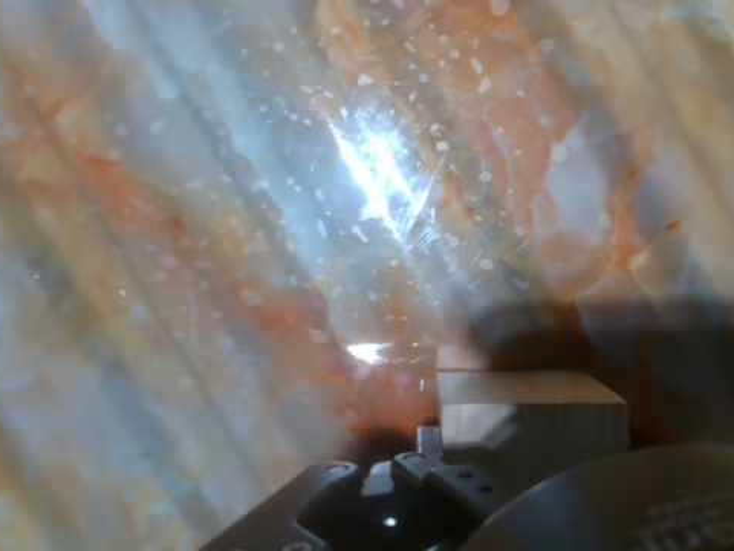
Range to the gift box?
gift box not visible
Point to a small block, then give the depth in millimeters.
(529, 417), 160 mm
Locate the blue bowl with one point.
not in frame
